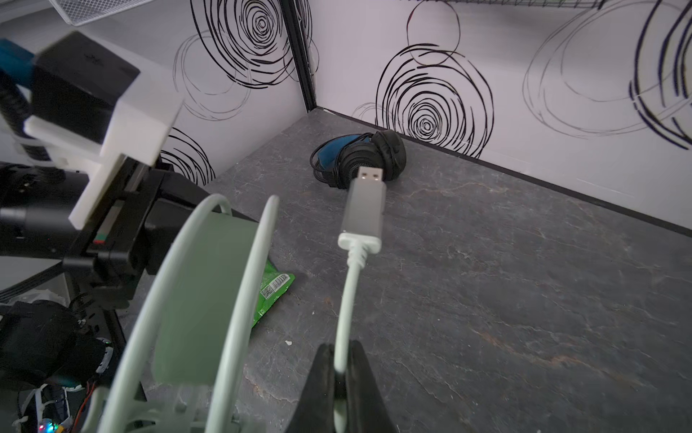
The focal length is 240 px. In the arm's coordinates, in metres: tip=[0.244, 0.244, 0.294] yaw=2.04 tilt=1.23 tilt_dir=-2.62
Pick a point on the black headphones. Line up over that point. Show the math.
Black headphones: at (368, 149)
Going straight down, the gripper lands at: (368, 425)
Error right in the picture: about 0.042 m
Error up in the picture: about 0.391 m
Picture right, in the arm's axes = (cos(yaw), sin(yaw)) = (cos(2.04), sin(2.04)) = (-0.452, 0.892)
Picture up, in the arm's axes = (-sin(yaw), cos(yaw)) = (-0.892, -0.452)
Move = error right * picture right + error up * picture up = 0.042 * (-0.452, 0.892) + 0.391 * (-0.892, -0.452) = (-0.368, -0.139) m
Goal = tip + move = (0.244, 0.244) + (-0.368, -0.139) = (-0.124, 0.105) m
Length of the move = sqrt((-0.368)^2 + (-0.139)^2) = 0.393 m
Lined up to begin with (within 0.02 m)? 0.393 >= 0.02, so no
